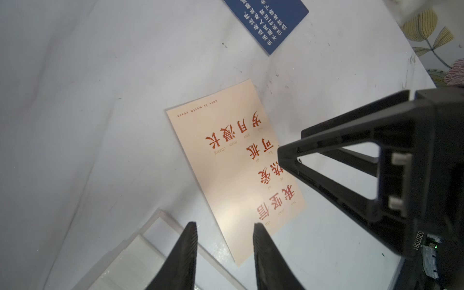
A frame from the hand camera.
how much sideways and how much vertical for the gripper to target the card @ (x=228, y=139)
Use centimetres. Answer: Left by 0.2 cm, up by 1.8 cm
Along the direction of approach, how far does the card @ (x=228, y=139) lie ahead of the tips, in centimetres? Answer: About 8.1 cm
